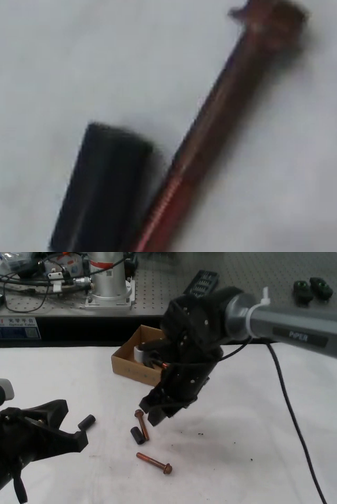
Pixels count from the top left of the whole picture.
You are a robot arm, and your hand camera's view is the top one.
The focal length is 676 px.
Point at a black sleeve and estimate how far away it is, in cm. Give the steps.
Position in the image: (99, 211)
Endpoints: (68, 187), (138, 210)
Size in the image = sqrt((138 - 68)^2 + (210 - 187)^2) = 74 px
Physical size: about 1.9 cm
Depth = focal length * physical size / size in the image = 676 * 1.9 / 74 = 17.4 cm
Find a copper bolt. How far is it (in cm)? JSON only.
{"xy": [217, 127], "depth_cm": 16.3}
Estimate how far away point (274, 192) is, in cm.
17.0
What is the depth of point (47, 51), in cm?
18.3
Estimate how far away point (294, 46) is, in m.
0.167
